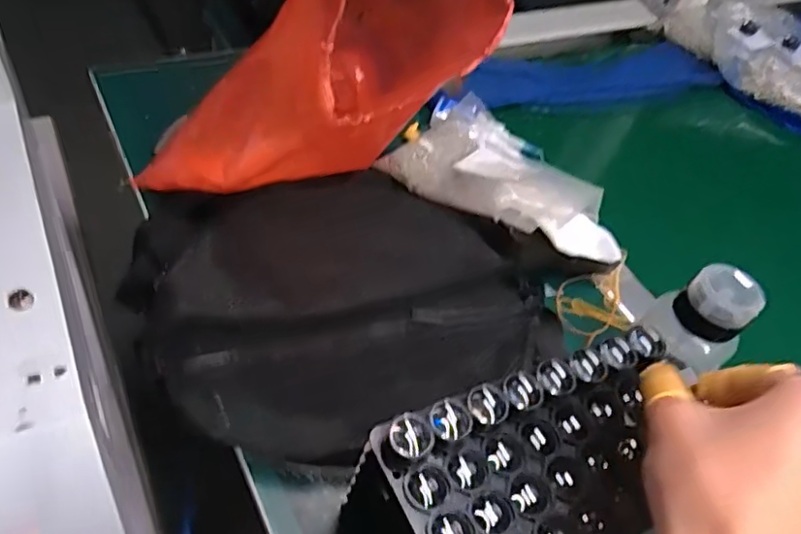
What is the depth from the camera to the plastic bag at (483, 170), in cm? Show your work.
Edges: (423, 131), (620, 261)
Physical size parallel to the image plane ≈ 22.4 cm
Size in pixels = √((620 − 423)² + (261 − 131)²) = 236 px
Focal length ≈ 600 px
Depth = focal length × physical size ÷ size in pixels = 600 × 22.4 ÷ 236 = 56.9 cm
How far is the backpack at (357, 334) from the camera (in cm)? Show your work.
Edges: (128, 266), (600, 266)
Physical size parallel to the image plane ≈ 37.8 cm
Size in pixels = 600 − 128 = 472 px
Depth = focal length × physical size ÷ size in pixels = 600 × 37.8 ÷ 472 = 48.1 cm
